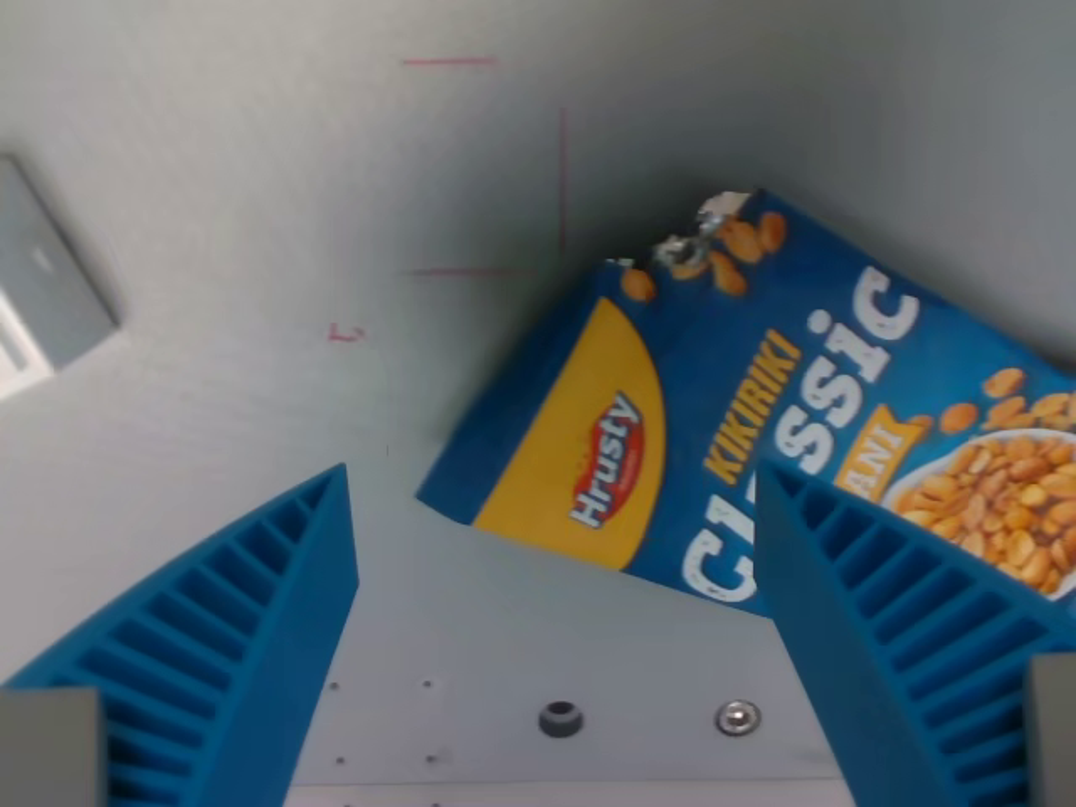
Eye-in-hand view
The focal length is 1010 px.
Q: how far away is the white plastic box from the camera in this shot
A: 309 mm
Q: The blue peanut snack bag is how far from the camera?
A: 322 mm
